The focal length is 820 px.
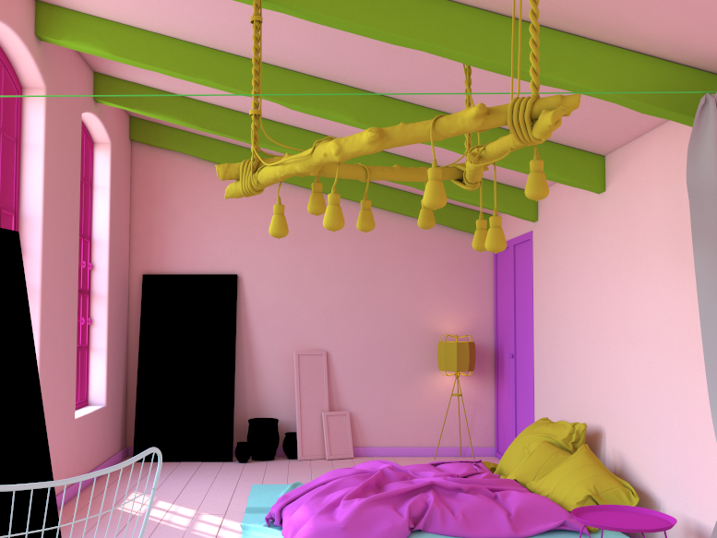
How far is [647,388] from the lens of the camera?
5739mm

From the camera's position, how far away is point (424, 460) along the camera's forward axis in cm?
972

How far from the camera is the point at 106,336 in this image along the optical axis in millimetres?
8786

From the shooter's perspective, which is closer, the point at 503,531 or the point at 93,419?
the point at 503,531

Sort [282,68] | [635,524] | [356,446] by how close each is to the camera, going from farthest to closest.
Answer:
[356,446]
[282,68]
[635,524]

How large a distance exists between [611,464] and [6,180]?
5.19 meters

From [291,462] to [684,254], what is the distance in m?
5.55

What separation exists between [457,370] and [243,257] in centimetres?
291

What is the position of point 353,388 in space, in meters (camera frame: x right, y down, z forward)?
(-0.06, 1.46, 9.97)

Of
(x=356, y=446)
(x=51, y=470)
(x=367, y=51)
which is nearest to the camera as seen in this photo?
(x=51, y=470)

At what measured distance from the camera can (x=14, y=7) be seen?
19.2ft

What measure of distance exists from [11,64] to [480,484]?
486cm

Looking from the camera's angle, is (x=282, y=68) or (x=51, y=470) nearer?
(x=51, y=470)

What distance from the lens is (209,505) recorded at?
7.12 metres

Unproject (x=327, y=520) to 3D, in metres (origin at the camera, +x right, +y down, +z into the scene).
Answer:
(-0.21, 1.68, 5.44)

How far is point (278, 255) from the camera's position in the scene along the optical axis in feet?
32.9

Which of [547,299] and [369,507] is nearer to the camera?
[369,507]

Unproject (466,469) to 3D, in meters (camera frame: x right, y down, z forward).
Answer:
(0.90, 1.67, 6.87)

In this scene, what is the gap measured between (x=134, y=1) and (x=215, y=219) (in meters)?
4.40

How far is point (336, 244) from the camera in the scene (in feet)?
33.1

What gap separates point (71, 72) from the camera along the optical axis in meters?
7.34

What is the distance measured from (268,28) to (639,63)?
2.47m

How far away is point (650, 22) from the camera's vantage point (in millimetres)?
4181
